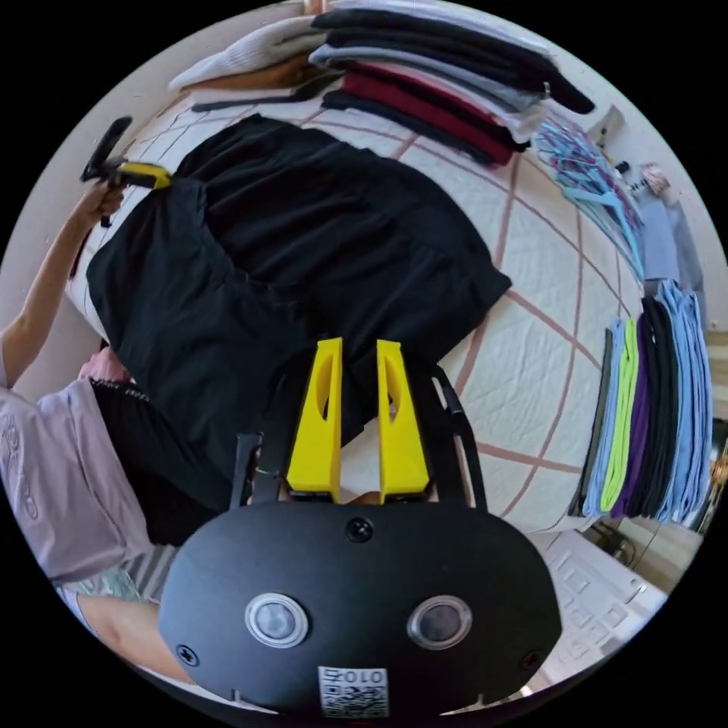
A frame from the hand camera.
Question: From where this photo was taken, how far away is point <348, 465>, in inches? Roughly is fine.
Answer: 9 inches

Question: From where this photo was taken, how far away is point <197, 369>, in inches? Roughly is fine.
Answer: 8 inches

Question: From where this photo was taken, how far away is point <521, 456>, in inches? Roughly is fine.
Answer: 9 inches

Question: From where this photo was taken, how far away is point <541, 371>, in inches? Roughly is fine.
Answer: 9 inches

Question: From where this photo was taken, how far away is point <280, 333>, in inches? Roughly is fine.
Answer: 8 inches

